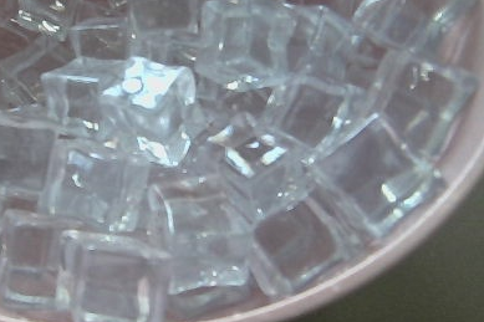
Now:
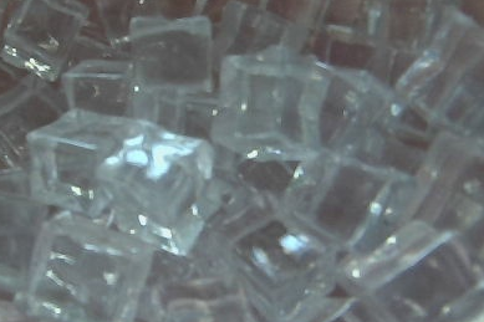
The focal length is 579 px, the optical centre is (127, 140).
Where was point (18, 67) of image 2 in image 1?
[31, 30]
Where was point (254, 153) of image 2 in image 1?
[234, 84]
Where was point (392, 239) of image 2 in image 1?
[344, 136]
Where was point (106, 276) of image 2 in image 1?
[112, 183]
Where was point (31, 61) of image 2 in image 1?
[43, 23]
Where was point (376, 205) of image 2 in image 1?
[337, 119]
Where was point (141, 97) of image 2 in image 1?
[136, 43]
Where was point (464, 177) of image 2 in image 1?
[406, 85]
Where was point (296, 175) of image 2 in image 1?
[270, 100]
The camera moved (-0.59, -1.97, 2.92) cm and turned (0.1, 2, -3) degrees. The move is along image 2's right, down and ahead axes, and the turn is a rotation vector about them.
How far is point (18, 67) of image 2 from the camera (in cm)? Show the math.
Same point in image 1: (31, 30)
Lens distortion: small
Without the rotation = (31, 30) rotated by (-0.1, -2, 3) degrees = (16, 25)
Shift in y = 25 - 67 = -42 px
Pixels from centre = 25 - 140 = -115 px
Depth = (focal length * move down - pixels from centre * move ahead) / shift = (579 * (-1.97) - (-115) * 2.92) / (-42) = (-1140.63 - (-335.8)) / (-42) = -804.83 / (-42) = 19.2 cm
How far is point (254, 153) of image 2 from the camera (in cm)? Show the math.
Same point in image 1: (234, 84)
Lens distortion: small
Without the rotation = (234, 84) rotated by (-0.1, -2, 3) degrees = (216, 90)
Shift in y = 90 - 153 = -63 px
Pixels from centre = 90 - 140 = -50 px
Depth = (focal length * move down - pixels from centre * move ahead) / shift = (579 * (-1.97) - (-50) * 2.92) / (-63) = (-1140.63 - (-146)) / (-63) = -994.63 / (-63) = 15.8 cm
